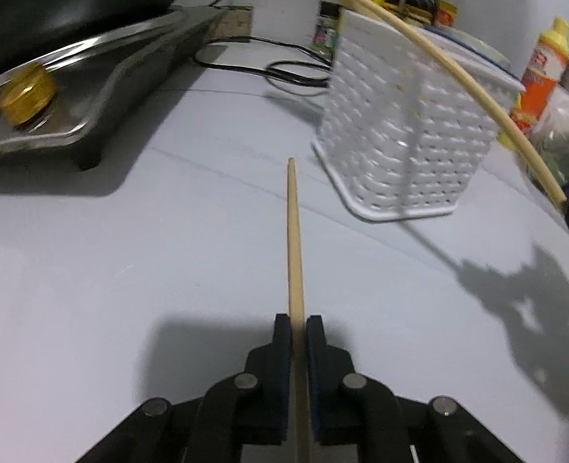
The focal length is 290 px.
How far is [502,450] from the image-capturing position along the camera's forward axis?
0.130ft

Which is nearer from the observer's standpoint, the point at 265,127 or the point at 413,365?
the point at 413,365

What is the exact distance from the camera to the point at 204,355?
0.119m

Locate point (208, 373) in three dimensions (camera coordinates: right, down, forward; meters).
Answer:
(-0.034, 0.061, 0.114)

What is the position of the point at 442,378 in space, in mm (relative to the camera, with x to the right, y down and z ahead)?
(81, 75, 120)

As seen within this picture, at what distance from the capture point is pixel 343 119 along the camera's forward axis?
181 mm

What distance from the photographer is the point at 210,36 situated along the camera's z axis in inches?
18.08

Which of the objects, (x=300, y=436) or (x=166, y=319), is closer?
(x=300, y=436)

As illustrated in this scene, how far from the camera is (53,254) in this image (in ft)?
0.458

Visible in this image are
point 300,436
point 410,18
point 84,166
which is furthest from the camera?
point 410,18

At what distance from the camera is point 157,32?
0.203m

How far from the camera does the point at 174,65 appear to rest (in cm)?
30.6

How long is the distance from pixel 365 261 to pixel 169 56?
0.918 ft

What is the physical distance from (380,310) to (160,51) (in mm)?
254

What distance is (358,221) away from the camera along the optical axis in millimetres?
185

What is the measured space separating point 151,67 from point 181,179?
12.1 centimetres

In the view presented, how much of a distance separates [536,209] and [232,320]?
0.339m

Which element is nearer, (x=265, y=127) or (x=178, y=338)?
(x=178, y=338)

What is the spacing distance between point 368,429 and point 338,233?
5.00 inches

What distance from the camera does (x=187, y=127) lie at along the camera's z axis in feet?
0.787

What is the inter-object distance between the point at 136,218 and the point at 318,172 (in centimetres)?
13.2

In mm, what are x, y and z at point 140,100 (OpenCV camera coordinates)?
(-148, -136, 254)

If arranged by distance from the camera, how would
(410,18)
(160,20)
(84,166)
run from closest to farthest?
(84,166) → (160,20) → (410,18)
